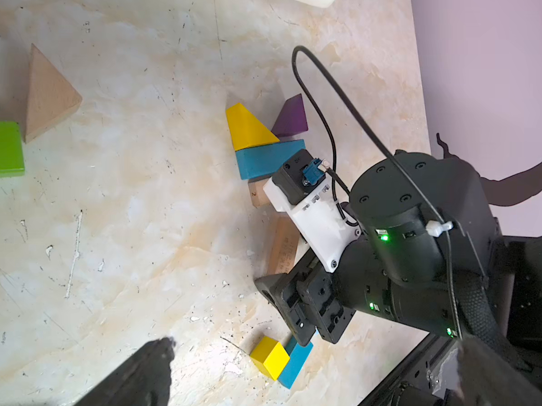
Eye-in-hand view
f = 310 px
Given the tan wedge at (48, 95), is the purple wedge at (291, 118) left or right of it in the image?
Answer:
right
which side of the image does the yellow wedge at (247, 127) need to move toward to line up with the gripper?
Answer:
right
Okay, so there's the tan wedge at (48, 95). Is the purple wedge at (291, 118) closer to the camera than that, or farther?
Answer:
farther
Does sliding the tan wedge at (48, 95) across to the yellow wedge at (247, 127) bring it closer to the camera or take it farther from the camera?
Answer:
farther
